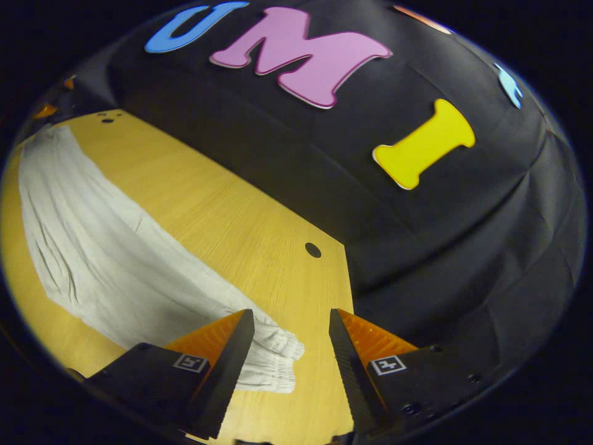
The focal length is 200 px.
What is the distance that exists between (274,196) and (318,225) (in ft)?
0.639

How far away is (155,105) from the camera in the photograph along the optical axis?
40.4cm

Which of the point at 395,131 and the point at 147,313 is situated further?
the point at 395,131

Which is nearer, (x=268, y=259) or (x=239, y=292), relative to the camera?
(x=239, y=292)

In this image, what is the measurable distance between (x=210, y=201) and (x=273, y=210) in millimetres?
201

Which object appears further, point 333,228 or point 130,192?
point 333,228

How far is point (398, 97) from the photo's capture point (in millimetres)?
334

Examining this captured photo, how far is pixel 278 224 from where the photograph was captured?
53.2 cm

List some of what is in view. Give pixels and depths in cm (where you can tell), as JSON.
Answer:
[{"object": "table", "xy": [217, 210], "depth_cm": 42.6}, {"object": "trousers", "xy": [99, 247]}]

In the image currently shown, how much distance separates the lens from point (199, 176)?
48.1 cm

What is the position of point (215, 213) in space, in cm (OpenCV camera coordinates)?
(-18.0, -2.3, 41.4)

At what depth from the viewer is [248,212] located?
1.608 feet

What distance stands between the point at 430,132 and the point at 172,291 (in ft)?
2.014

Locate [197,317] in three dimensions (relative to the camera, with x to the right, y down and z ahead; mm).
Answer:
(-129, 141, 207)

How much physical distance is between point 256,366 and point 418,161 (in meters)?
0.576

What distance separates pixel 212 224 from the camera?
38.2cm

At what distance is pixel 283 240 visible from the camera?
1.618 ft

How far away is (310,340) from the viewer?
294mm
